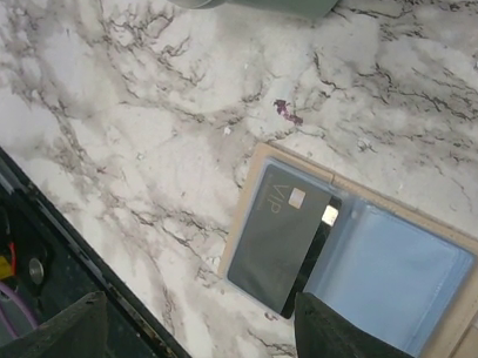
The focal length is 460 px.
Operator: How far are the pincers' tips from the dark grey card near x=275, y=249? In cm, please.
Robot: 15.2 centimeters.
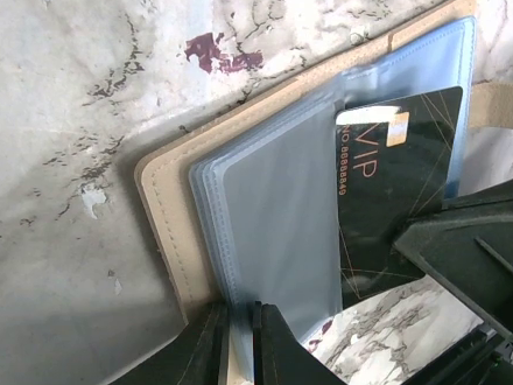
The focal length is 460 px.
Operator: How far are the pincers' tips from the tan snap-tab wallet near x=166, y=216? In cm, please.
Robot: 4.4 centimeters.
